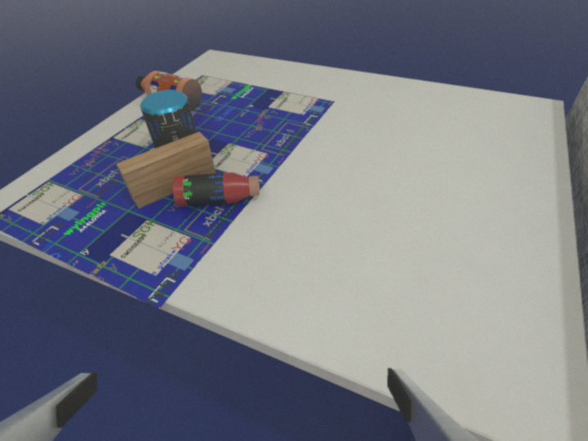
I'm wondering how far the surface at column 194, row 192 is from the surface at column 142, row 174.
3.2 inches
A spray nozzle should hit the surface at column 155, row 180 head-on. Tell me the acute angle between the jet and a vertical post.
90°
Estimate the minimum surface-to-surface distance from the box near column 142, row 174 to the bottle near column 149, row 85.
7.4 inches
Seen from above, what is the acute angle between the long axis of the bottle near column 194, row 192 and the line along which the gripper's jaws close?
3°
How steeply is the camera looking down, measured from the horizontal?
45°
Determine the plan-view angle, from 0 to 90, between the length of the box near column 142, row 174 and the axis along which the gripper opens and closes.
35°
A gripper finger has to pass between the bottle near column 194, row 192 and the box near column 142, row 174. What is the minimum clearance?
0.3 inches
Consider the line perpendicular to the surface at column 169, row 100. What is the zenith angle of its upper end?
0°
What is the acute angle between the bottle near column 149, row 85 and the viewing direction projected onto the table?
60°
